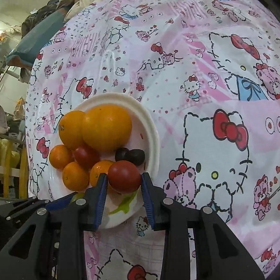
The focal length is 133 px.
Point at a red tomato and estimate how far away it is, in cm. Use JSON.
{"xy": [124, 176], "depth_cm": 10.9}
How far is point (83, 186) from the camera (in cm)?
18.0
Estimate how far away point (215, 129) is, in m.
0.110
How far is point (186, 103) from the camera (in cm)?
13.7
